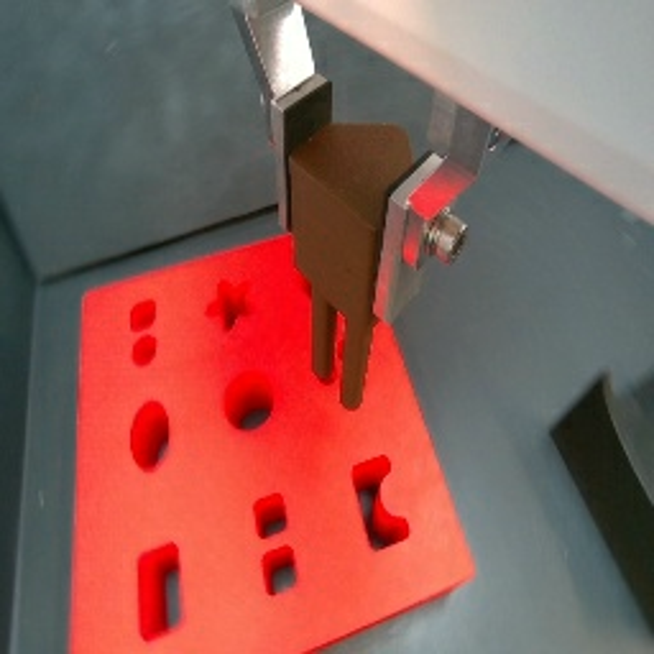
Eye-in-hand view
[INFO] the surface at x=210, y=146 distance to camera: 15.6 in
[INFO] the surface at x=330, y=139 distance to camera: 5.4 in
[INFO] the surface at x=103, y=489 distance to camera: 10.1 in
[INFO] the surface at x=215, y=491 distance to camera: 10.1 in
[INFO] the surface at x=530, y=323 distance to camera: 14.5 in
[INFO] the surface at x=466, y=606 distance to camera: 10.7 in
